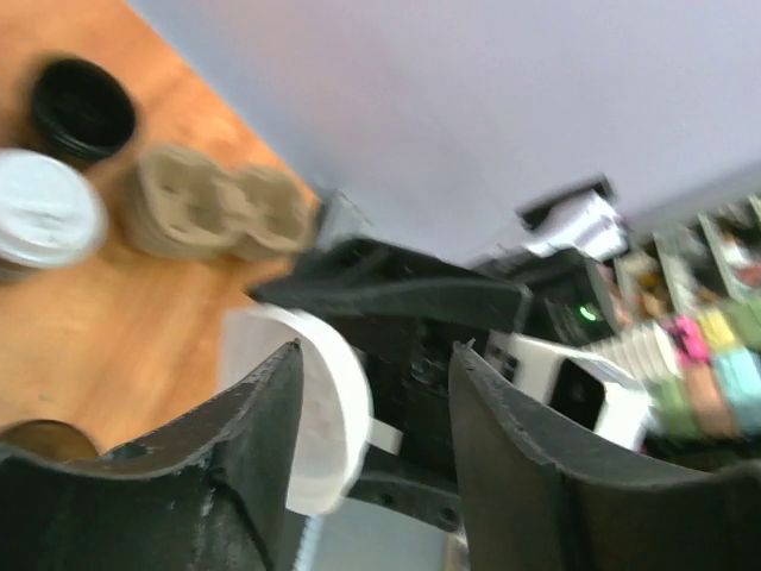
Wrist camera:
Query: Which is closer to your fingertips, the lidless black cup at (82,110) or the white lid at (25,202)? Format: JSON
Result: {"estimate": "white lid"}
